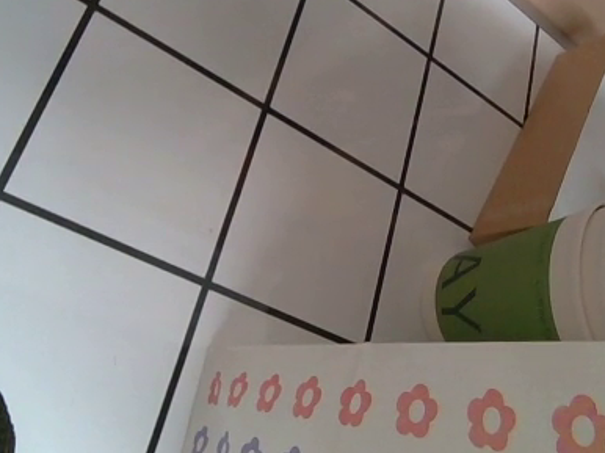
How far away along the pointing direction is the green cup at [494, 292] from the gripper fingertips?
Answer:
0.192 meters
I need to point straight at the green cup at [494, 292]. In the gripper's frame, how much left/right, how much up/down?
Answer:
right by 0.096 meters / down by 0.113 meters
